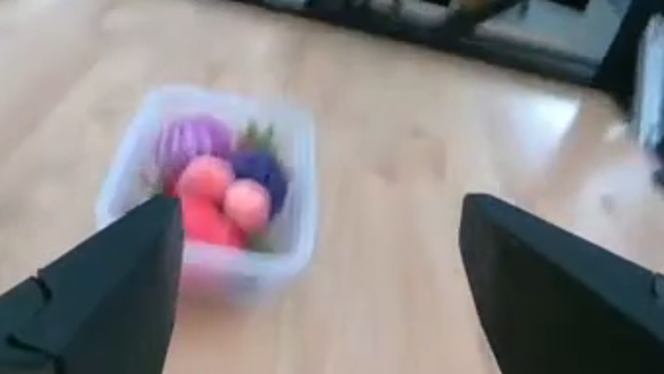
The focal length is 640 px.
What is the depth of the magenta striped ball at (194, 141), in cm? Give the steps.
Actual size ≈ 5.3 cm
Edge pixels: (157, 160), (225, 126)
Size in pixels = √((225 − 157)² + (160 − 126)²) = 76 px
Distance = focal length × actual size / size in pixels = 640 × 5.3 / 76 = 44.6 cm
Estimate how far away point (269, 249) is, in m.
0.390
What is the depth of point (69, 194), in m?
0.421
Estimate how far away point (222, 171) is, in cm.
39.2
